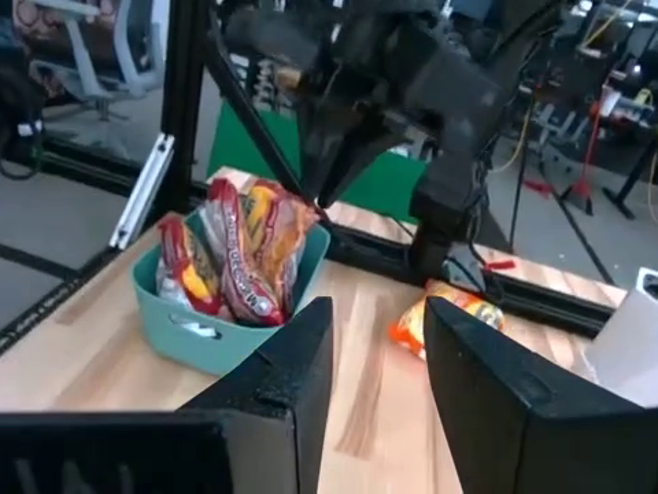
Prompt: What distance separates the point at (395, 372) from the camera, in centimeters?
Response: 46 cm

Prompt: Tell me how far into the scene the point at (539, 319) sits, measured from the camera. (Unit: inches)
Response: 24 in

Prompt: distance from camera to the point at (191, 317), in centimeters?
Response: 37 cm

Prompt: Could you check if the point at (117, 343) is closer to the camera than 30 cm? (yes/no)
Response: No

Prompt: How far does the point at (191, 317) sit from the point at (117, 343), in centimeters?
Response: 11 cm

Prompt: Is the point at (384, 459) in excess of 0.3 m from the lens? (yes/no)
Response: Yes

